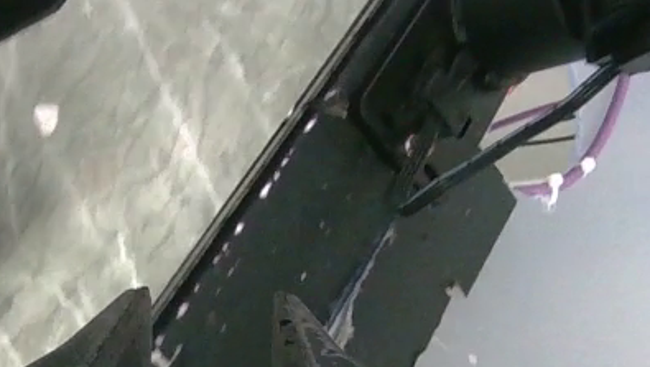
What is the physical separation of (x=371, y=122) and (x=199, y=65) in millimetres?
84

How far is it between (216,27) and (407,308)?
0.15 meters

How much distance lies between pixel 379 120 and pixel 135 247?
0.423ft

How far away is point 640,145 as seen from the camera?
483mm

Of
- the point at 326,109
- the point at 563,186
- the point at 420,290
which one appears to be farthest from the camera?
the point at 563,186

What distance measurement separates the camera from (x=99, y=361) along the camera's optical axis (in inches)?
3.84

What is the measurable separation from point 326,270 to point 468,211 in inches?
3.70

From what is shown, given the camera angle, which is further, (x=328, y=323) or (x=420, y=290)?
(x=420, y=290)

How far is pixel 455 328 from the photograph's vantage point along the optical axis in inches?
13.86

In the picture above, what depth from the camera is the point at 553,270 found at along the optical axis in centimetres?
40.9

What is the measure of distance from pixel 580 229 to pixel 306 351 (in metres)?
0.36

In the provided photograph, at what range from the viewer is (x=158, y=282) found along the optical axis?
0.844 ft

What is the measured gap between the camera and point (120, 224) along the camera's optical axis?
0.25 meters

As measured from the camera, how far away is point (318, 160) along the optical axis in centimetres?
31.1

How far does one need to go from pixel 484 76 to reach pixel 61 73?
211mm

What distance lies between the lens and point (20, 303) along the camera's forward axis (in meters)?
0.22

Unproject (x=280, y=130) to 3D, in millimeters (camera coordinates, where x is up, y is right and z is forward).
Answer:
(22, -20, 303)

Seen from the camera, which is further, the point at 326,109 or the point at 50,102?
the point at 326,109

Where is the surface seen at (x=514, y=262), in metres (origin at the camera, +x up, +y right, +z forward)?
(-0.042, 0.098, 0.387)

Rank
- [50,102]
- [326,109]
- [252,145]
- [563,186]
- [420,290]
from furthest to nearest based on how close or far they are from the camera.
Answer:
[563,186]
[420,290]
[326,109]
[252,145]
[50,102]

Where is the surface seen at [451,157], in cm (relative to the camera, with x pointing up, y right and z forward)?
(1.2, 6.0, 35.4)

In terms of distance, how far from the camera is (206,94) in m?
0.28

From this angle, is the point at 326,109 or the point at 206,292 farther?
the point at 326,109
